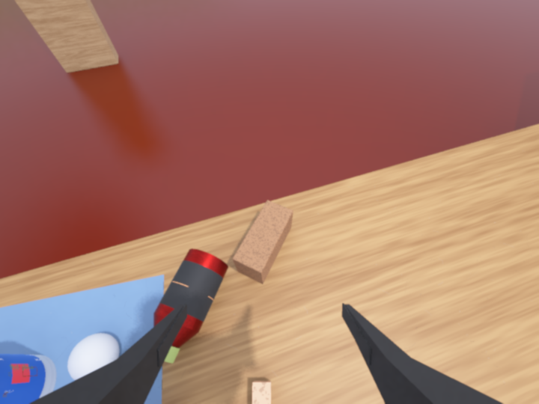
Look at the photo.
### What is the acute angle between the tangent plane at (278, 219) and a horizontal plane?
0 degrees

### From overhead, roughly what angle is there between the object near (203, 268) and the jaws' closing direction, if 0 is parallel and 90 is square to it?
70 degrees

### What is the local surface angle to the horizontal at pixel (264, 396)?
0 degrees

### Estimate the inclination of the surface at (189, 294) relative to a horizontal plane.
18 degrees

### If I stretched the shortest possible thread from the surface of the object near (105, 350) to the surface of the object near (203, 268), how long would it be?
0.032 m

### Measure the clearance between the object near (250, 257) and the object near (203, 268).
0.008 m

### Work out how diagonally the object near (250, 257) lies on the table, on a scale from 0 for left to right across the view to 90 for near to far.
64 degrees

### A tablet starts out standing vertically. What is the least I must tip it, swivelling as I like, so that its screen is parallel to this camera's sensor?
58 degrees

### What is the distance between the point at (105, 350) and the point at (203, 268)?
0.118 m

